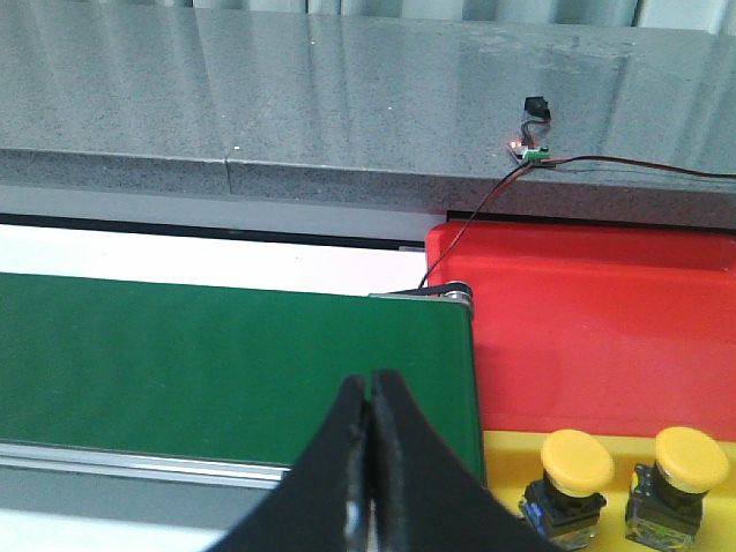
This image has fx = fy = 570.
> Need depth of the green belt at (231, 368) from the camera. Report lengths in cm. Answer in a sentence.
Measured from the camera, the green belt at (231, 368) is 36.9 cm away.
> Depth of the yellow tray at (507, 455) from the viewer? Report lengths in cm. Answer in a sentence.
From where the picture was taken, the yellow tray at (507, 455) is about 37.4 cm away.
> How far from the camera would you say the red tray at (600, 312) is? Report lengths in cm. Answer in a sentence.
The estimated depth of the red tray at (600, 312) from the camera is 52.6 cm.
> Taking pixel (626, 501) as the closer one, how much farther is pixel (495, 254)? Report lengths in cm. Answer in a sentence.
Measured from the camera, pixel (495, 254) sits behind pixel (626, 501) by 20.7 cm.
